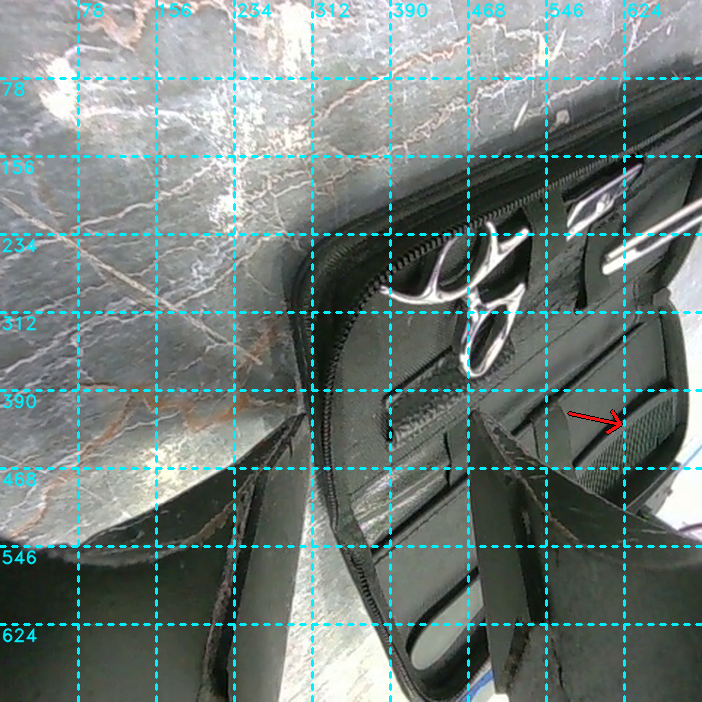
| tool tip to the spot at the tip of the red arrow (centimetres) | 18.6 |
